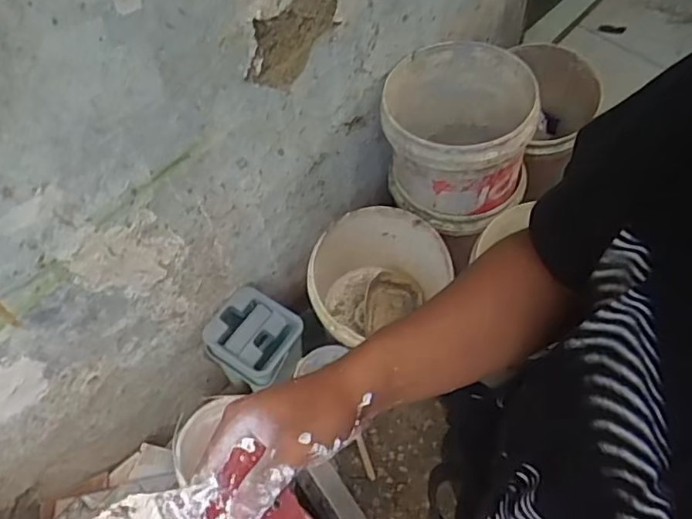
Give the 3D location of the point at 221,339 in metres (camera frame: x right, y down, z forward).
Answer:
(-0.272, 0.174, 1.257)

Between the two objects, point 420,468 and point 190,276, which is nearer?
point 190,276

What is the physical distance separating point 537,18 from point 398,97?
1113 millimetres

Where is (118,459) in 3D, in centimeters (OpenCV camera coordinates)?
(-52.1, 45.8, 132.4)

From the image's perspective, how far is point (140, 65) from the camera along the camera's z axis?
770 mm

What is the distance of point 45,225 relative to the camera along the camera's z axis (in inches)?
31.62

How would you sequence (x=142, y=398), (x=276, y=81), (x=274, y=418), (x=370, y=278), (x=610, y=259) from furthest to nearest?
(x=370, y=278) > (x=142, y=398) > (x=276, y=81) > (x=274, y=418) > (x=610, y=259)

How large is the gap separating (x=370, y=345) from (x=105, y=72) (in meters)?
0.546

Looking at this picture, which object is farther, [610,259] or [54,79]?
[54,79]

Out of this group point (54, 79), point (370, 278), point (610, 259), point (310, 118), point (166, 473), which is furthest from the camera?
point (370, 278)

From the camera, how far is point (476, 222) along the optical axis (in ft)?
4.346

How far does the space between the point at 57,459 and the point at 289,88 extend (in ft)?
2.866

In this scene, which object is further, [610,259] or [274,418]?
[274,418]

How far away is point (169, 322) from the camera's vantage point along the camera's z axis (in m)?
1.182

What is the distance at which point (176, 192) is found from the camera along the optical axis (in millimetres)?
969

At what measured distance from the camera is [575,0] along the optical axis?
2191mm

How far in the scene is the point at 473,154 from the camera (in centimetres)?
111.7

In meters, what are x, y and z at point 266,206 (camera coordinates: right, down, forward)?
(-0.167, -0.111, 1.207)

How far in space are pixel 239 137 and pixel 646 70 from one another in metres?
1.717

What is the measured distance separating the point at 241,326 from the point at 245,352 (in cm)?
5.9

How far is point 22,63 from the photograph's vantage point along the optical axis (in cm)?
65.1

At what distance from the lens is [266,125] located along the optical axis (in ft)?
3.442

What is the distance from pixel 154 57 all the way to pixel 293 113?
0.342 metres
